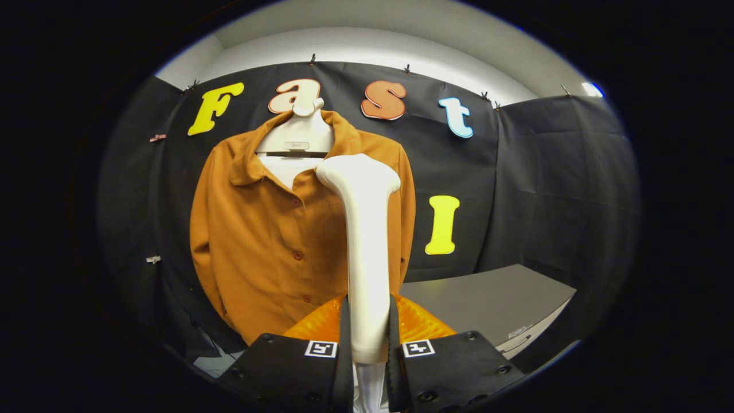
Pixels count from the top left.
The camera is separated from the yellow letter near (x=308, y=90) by 60.9 centimetres.
